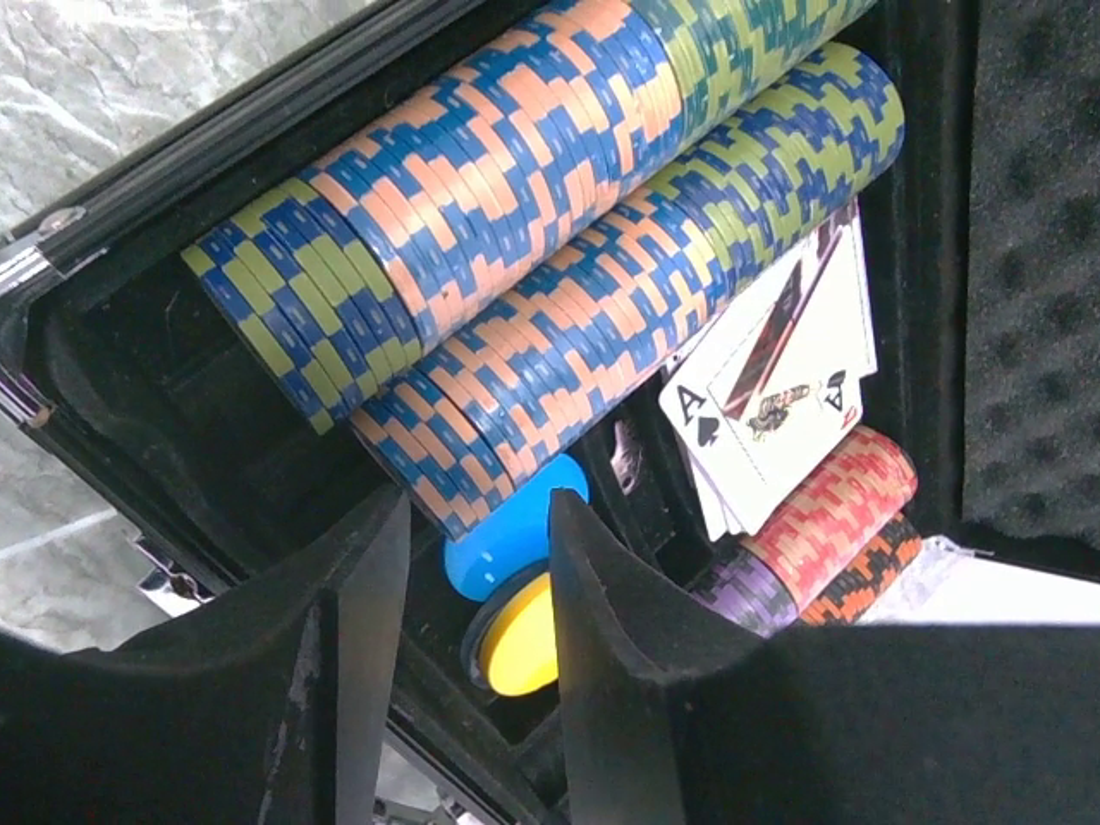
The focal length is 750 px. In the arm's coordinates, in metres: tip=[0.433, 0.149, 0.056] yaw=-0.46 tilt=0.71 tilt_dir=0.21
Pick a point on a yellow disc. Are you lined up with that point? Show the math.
Yellow disc: pixel (518, 648)
Spot straight below the gripper: (471, 499)
Error right in the image ≈ 0.030 m
Error up in the image ≈ -0.077 m
Image right, in the arm's axes = (cos(yaw), sin(yaw)) = (cos(-0.46), sin(-0.46)) = (0.896, -0.444)
Image up, in the arm's axes = (-sin(yaw), cos(yaw)) = (0.444, 0.896)
Move = error right × image right + error up × image up = 0.030 × (0.896, -0.444) + (-0.077) × (0.444, 0.896) = (-0.007, -0.082) m
New position = tip + move = (0.433, 0.149) + (-0.007, -0.082) = (0.426, 0.067) m
Length of the move = √((-0.007)² + (-0.082)²) = 0.082 m
Lined up (within 0.02 m)? 0.082 ≥ 0.02, so no
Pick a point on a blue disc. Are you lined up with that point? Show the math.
Blue disc: pixel (507, 542)
Spot straight below the gripper: (471, 499)
Error right in the image ≈ 0.032 m
Error up in the image ≈ -0.044 m
Image right, in the arm's axes = (cos(yaw), sin(yaw)) = (cos(-0.46), sin(-0.46)) = (0.896, -0.444)
Image up, in the arm's axes = (-sin(yaw), cos(yaw)) = (0.444, 0.896)
Move = error right × image right + error up × image up = 0.032 × (0.896, -0.444) + (-0.044) × (0.444, 0.896) = (0.009, -0.054) m
New position = tip + move = (0.433, 0.149) + (0.009, -0.054) = (0.442, 0.095) m
Length of the move = √(0.009² + (-0.054)²) = 0.055 m
Lined up (within 0.02 m)? 0.055 ≥ 0.02, so no
